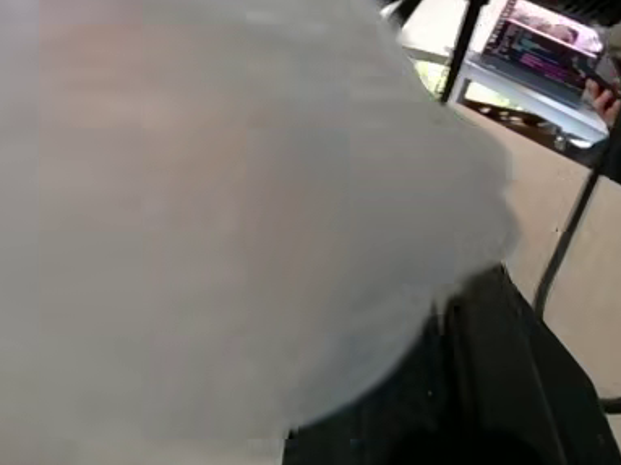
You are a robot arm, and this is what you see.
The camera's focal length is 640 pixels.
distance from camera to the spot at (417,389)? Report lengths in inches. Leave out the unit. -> 2.6
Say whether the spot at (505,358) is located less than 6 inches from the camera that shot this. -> yes
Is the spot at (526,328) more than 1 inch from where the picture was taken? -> yes
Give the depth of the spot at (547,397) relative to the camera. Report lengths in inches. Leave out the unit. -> 2.5
